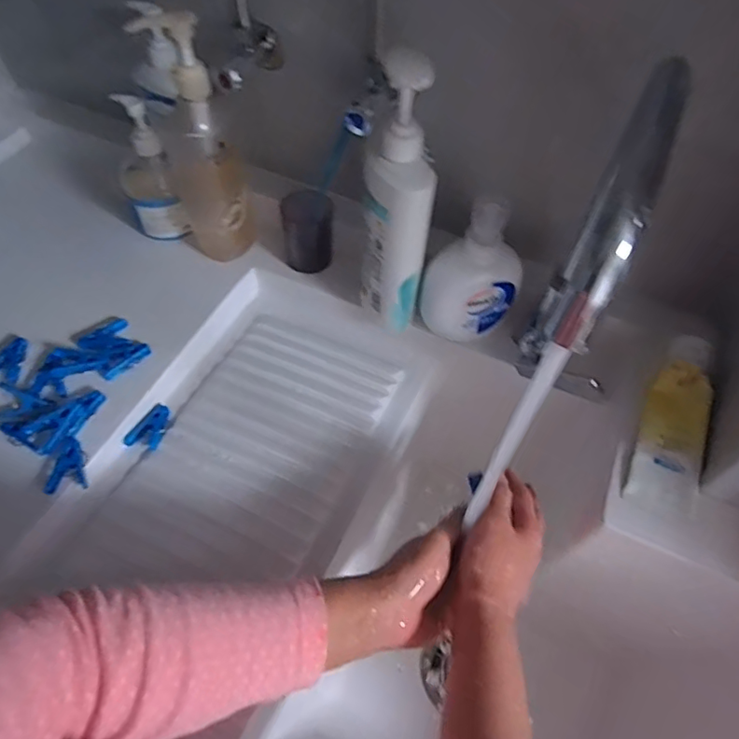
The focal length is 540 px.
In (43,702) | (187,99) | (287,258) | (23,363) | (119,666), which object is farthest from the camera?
(287,258)

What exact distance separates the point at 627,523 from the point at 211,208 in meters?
0.548

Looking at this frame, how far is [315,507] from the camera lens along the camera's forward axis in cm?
53.3

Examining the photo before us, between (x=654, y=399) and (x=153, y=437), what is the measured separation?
510mm

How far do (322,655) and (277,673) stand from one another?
1.21 inches

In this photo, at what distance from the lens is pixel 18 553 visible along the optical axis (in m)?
0.490

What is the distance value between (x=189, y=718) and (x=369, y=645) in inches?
4.93

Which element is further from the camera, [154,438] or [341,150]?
[341,150]

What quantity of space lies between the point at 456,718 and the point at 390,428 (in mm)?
293

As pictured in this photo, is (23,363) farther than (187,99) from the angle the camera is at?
Yes

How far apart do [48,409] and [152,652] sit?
1.079 ft

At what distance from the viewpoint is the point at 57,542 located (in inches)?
19.81

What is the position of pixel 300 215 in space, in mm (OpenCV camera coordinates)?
(-83, -186, 654)

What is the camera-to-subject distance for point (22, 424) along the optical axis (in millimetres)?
538

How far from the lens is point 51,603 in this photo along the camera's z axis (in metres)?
0.312

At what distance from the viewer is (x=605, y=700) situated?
65.9 cm

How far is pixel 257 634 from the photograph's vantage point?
13.56 inches

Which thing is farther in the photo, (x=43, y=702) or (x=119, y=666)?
(x=119, y=666)

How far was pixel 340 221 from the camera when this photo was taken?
66.7 cm

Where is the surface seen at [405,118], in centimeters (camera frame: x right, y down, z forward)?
(3.0, -21.1, 45.5)

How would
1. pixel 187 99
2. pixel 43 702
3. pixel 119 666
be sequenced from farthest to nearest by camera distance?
pixel 187 99 → pixel 119 666 → pixel 43 702

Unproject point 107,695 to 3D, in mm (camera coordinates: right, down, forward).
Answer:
(-143, 179, 297)

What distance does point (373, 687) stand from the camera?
60.9cm
